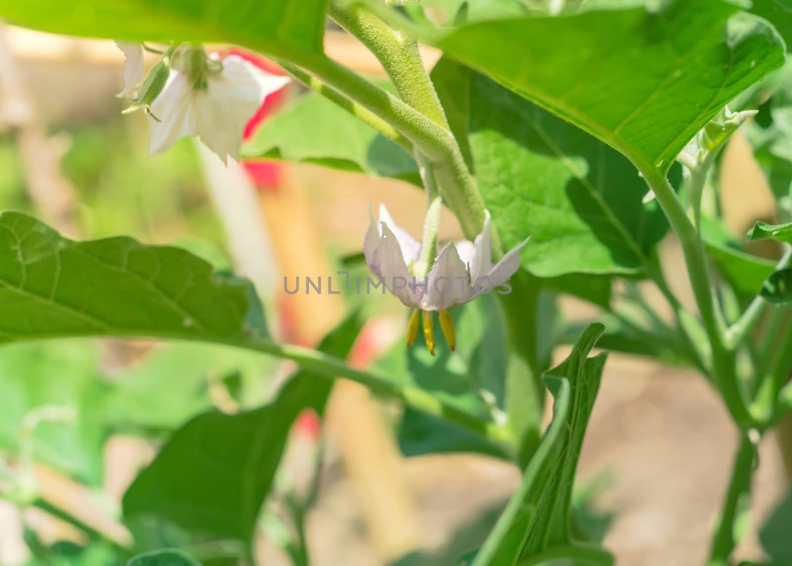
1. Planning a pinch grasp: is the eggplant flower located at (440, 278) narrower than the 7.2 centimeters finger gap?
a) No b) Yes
b)
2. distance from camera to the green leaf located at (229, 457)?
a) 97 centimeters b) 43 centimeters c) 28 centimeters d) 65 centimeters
b)
